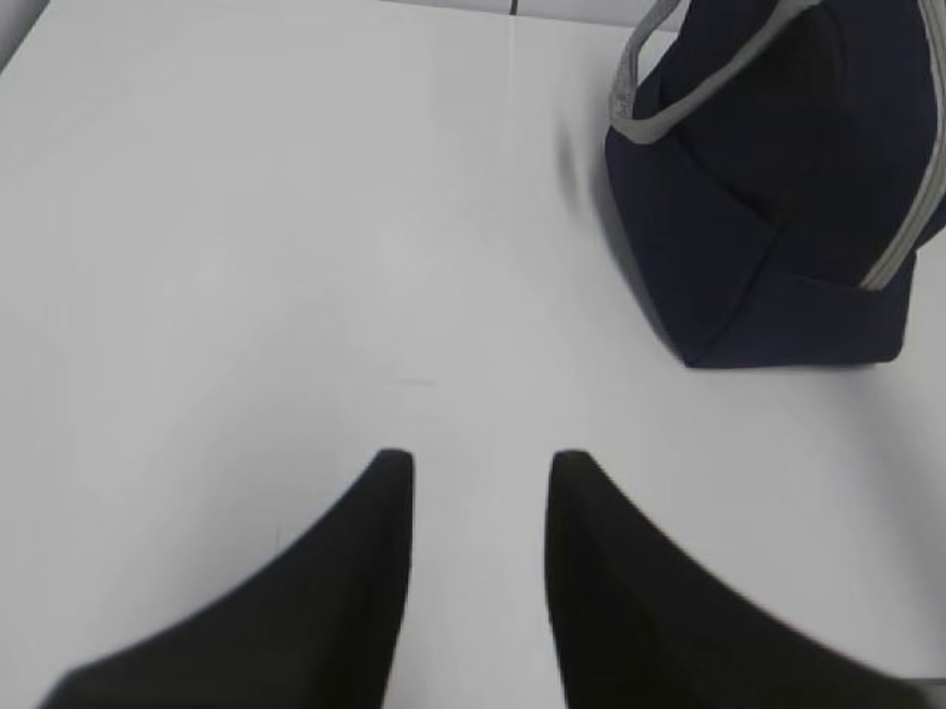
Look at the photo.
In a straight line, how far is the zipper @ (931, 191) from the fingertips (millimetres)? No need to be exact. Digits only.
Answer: 308
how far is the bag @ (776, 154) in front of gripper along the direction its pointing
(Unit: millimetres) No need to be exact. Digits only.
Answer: 255
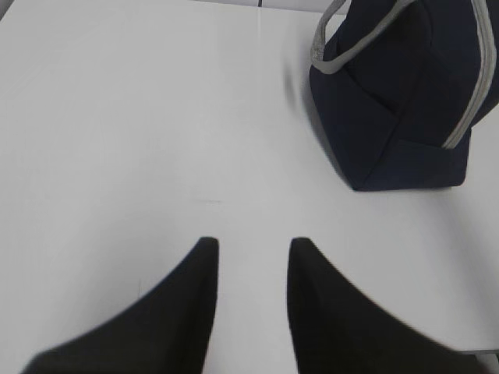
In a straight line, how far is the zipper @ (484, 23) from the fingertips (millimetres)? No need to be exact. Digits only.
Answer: 316
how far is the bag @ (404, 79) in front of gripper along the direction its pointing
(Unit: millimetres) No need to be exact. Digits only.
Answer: 253
